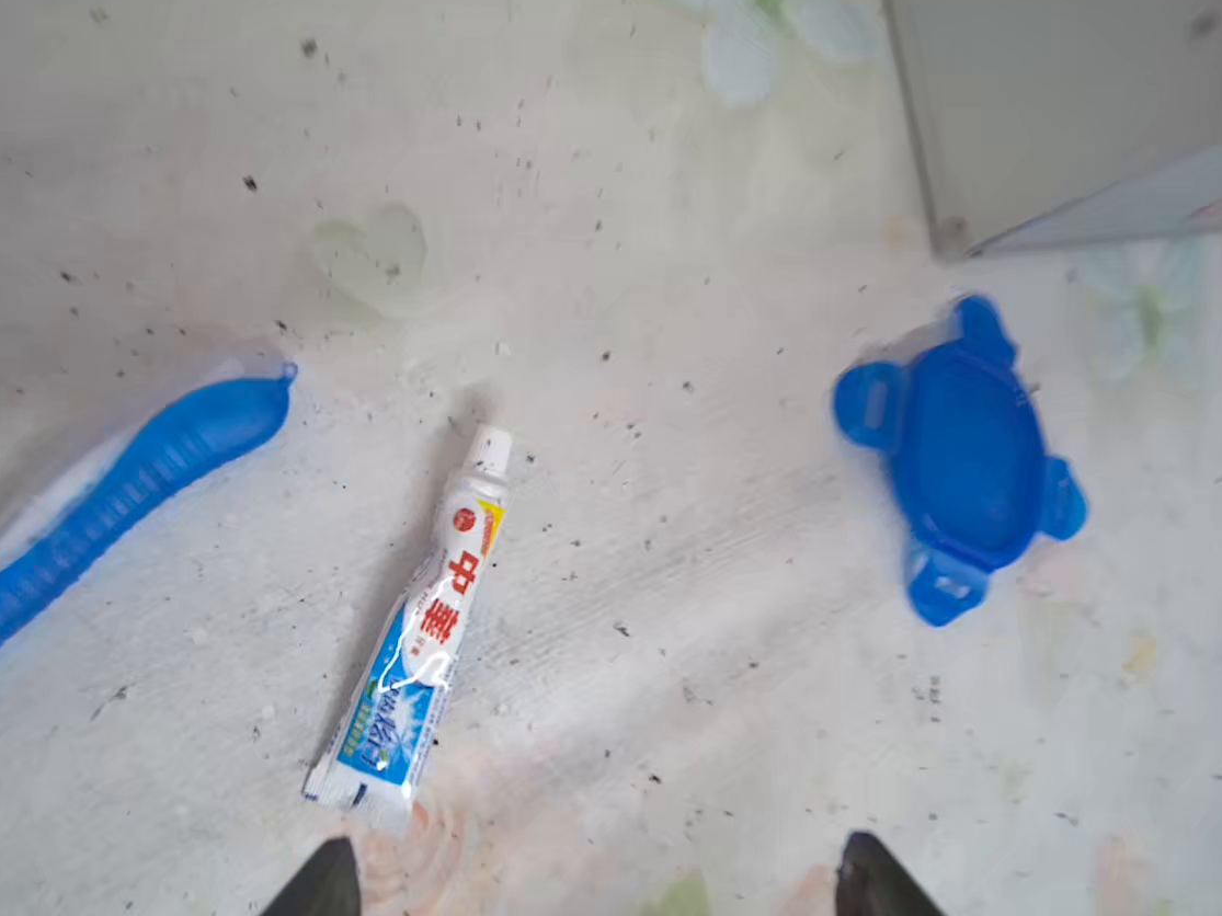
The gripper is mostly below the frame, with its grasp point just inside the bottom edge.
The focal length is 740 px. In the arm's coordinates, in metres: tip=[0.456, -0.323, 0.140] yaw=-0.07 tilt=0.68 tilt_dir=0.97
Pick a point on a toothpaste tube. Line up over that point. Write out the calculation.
Toothpaste tube: pixel (370, 767)
Spot straight below the gripper: (444, 705)
Gap right in the image ≈ -0.019 m
Gap up in the image ≈ -0.014 m
Image right, in the arm's axes = (cos(yaw), sin(yaw)) = (cos(-0.07), sin(-0.07)) = (0.998, -0.070)
Image up, in the arm's axes = (-sin(yaw), cos(yaw)) = (0.070, 0.998)
Move = gap right * image right + gap up * image up = -0.019 * (0.998, -0.070) + (-0.014) * (0.070, 0.998) = (-0.020, -0.013) m
New position = tip + move = (0.456, -0.323) + (-0.020, -0.013) = (0.436, -0.336) m
Length of the move = sqrt((-0.020)^2 + (-0.013)^2) = 0.024 m
Already lined up (within 0.02 m)? 0.024 >= 0.02, so no
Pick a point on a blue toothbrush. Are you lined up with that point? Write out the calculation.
Blue toothbrush: pixel (225, 420)
Spot straight below the gripper: (444, 705)
Gap right in the image ≈ -0.057 m
Gap up in the image ≈ 0.070 m
Image right, in the arm's axes = (cos(yaw), sin(yaw)) = (cos(-0.07), sin(-0.07)) = (0.998, -0.070)
Image up, in the arm's axes = (-sin(yaw), cos(yaw)) = (0.070, 0.998)
Move = gap right * image right + gap up * image up = -0.057 * (0.998, -0.070) + 0.070 * (0.070, 0.998) = (-0.052, 0.074) m
New position = tip + move = (0.456, -0.323) + (-0.052, 0.074) = (0.404, -0.249) m
Length of the move = sqrt((-0.052)^2 + 0.074^2) = 0.090 m
Lined up (within 0.02 m)? 0.090 >= 0.02, so no
